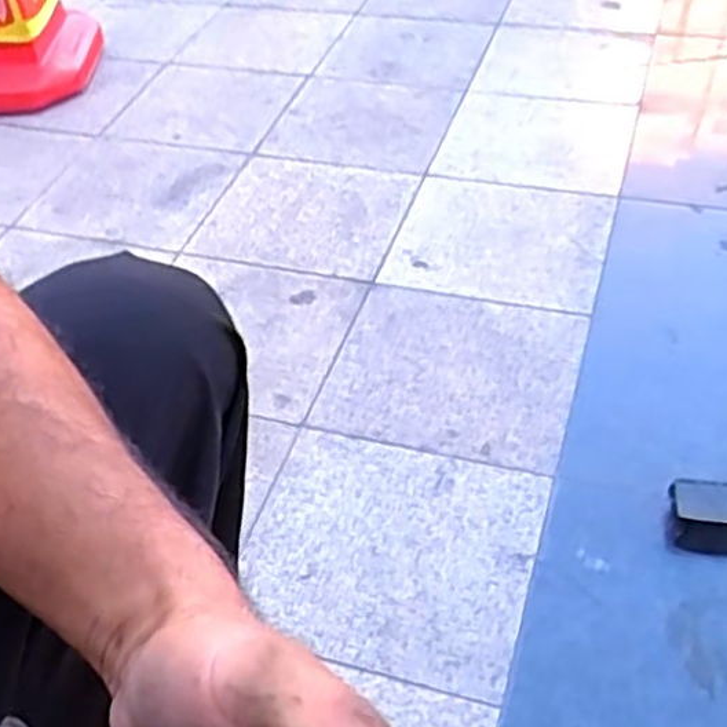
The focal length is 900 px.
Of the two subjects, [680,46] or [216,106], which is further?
[680,46]

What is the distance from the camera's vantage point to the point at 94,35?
1.825 m

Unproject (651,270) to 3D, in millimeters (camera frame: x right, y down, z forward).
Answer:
(401, -122, 1345)

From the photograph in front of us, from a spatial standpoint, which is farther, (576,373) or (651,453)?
(576,373)

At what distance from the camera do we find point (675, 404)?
112.2 centimetres

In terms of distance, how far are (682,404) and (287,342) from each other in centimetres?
50.4

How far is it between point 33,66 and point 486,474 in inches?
47.90

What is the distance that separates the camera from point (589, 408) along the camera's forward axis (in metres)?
1.147

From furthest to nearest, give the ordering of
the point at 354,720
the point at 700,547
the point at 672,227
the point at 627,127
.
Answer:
the point at 627,127
the point at 672,227
the point at 700,547
the point at 354,720

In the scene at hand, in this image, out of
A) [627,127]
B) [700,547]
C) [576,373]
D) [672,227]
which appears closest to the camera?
[700,547]

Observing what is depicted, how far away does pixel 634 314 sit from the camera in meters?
1.274

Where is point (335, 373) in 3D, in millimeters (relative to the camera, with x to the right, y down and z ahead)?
(-39, 17, 1170)

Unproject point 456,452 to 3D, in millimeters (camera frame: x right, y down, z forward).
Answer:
(107, 108, 1069)

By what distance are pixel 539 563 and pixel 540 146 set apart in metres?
0.884

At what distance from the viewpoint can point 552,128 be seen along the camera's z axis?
1.663 meters

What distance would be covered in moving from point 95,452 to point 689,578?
77.3 cm

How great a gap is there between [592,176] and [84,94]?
0.944 m

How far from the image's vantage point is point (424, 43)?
195.2 cm

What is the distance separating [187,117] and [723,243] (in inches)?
36.63

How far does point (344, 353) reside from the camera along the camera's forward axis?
1.202 metres

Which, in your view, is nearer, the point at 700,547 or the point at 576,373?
the point at 700,547

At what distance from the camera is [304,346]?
48.06 inches

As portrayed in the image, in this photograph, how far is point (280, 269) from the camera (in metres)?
1.350
